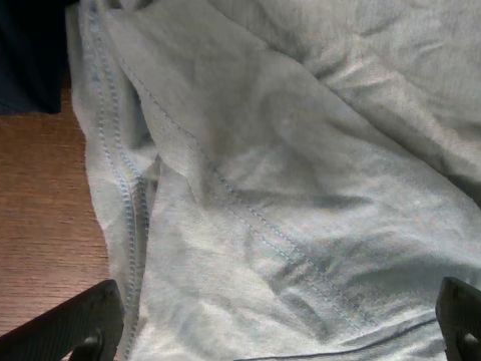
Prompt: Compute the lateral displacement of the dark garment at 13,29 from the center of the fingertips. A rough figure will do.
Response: My estimate is 8 cm left.

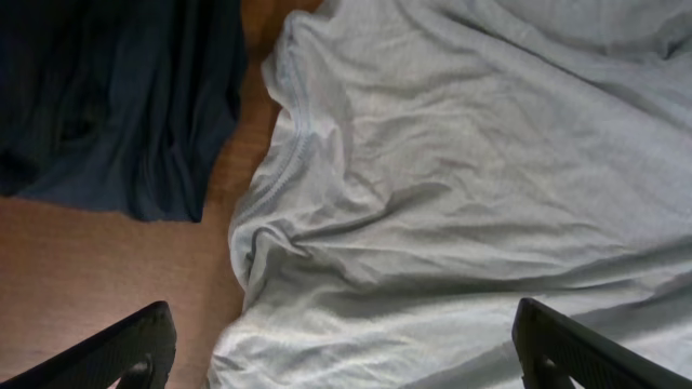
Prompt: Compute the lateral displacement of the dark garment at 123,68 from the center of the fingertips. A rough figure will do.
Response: My estimate is 11 cm left.

